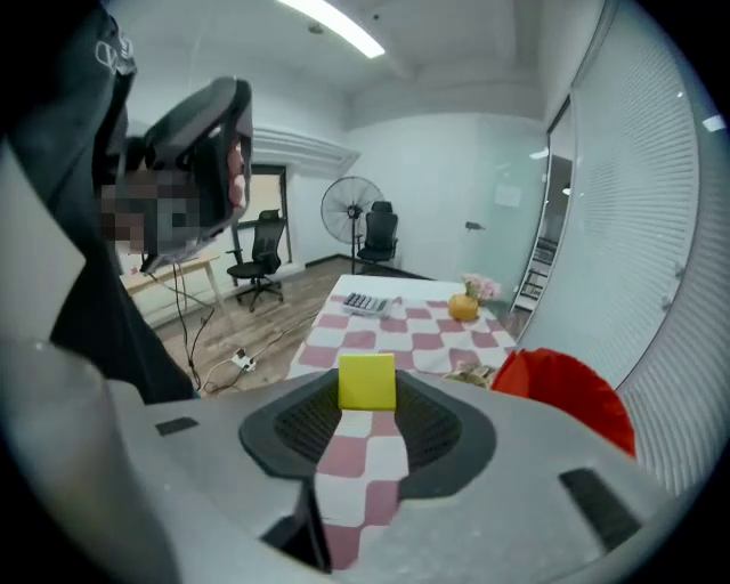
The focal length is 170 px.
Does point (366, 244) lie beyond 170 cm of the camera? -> Yes.
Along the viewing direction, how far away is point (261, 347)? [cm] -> 135.7 cm.
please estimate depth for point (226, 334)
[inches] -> 56.0 in.
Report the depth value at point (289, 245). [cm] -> 300.3 cm.
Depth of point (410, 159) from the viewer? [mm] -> 2103 mm.
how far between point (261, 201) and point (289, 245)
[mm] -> 940 mm.
